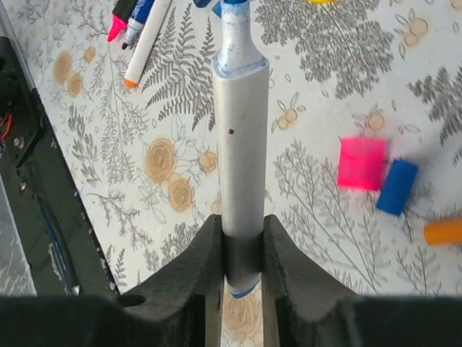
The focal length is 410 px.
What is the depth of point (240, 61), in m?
0.091
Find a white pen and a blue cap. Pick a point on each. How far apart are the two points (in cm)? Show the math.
White pen: at (238, 122), depth ~ 9.8 cm
Blue cap: at (395, 186), depth ~ 22.7 cm
Offset across the image ~ 8.7 cm
Depth offset = 22.7 - 9.8 = 12.9 cm
Total distance = sqrt(offset across the image**2 + depth offset**2) = sqrt(8.7**2 + 12.9**2) = 15.6 cm
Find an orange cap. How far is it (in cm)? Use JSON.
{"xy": [456, 230], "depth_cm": 21.2}
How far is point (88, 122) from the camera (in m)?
0.436
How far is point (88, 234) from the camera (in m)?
0.415
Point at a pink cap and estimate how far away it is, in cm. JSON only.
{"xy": [362, 164], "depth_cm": 23.9}
